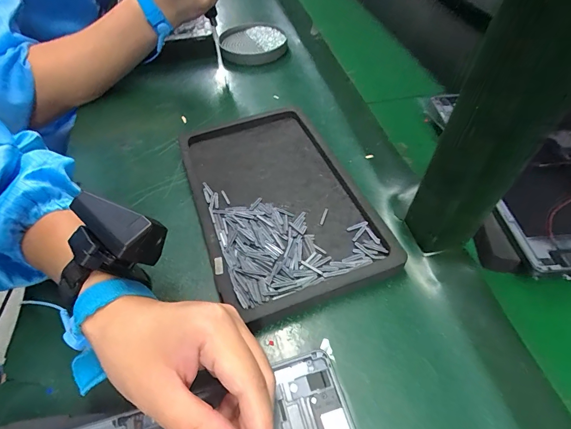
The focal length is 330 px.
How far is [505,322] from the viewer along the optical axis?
0.849ft

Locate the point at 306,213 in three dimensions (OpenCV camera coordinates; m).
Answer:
(0.021, -0.001, 0.324)

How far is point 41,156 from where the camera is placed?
0.930 feet

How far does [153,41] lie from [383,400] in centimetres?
51.0

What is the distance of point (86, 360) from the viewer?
218mm

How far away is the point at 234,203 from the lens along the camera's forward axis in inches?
13.10

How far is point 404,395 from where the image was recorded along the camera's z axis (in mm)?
235

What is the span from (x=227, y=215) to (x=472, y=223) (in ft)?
0.699

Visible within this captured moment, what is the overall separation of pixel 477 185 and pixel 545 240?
115mm

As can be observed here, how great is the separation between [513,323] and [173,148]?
1.252 ft

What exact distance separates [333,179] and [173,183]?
17.6 cm

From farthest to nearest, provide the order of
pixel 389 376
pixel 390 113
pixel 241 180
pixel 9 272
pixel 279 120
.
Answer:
pixel 390 113 → pixel 279 120 → pixel 241 180 → pixel 9 272 → pixel 389 376

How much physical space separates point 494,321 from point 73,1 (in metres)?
0.766

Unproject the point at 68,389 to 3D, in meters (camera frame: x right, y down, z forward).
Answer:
(-0.161, 0.129, 0.247)

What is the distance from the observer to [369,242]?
0.975 ft

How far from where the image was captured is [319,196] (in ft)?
1.111

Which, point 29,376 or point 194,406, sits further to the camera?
point 29,376

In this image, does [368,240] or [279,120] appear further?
[279,120]

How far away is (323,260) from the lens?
287 mm

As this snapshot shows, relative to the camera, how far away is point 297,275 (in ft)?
0.915

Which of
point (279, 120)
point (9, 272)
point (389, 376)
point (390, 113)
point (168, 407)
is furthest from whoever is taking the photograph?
point (390, 113)

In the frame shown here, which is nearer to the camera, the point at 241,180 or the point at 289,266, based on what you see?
the point at 289,266

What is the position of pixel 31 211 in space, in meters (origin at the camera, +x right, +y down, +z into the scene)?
(-0.198, -0.002, 0.260)
